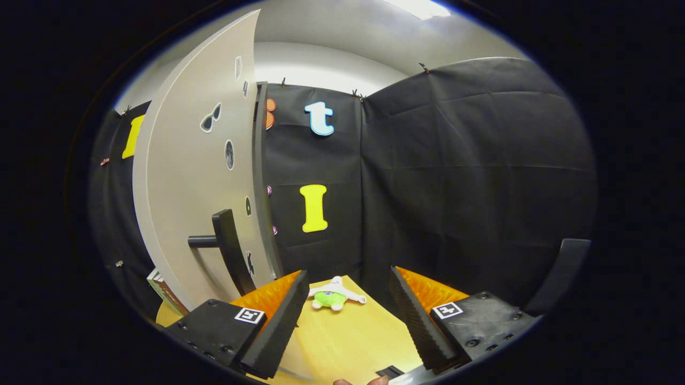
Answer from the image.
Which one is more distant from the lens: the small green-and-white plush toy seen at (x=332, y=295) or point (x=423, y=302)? The small green-and-white plush toy seen at (x=332, y=295)
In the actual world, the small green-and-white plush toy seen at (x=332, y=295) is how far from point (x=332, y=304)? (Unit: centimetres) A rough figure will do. 4 cm
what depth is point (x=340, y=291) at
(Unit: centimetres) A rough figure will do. 51 cm
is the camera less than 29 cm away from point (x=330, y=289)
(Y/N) N
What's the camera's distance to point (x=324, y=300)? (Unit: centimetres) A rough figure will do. 46 cm
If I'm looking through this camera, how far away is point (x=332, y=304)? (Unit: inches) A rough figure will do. 18 in
